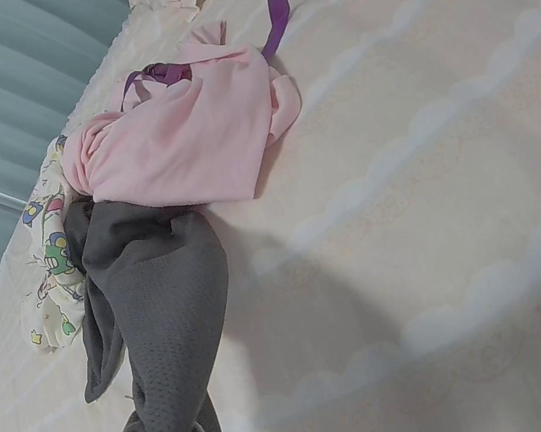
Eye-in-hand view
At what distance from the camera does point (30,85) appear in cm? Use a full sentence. From the lens, point (30,85) is about 109.9 centimetres away.
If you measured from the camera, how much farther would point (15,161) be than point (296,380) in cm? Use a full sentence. Along the viewing axis, point (15,161) lies beyond point (296,380) by 112.9 centimetres.
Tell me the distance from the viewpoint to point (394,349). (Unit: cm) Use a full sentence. Point (394,349) has a depth from the camera of 12.4 centimetres.
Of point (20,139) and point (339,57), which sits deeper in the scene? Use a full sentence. Depth comparison of point (20,139) and point (339,57): the farther is point (20,139).
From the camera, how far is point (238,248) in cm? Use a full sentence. The camera is separated from point (238,248) by 20.2 centimetres.
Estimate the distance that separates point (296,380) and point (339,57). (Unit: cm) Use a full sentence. The direct distance between point (296,380) and point (339,57) works out to 20.2 centimetres.
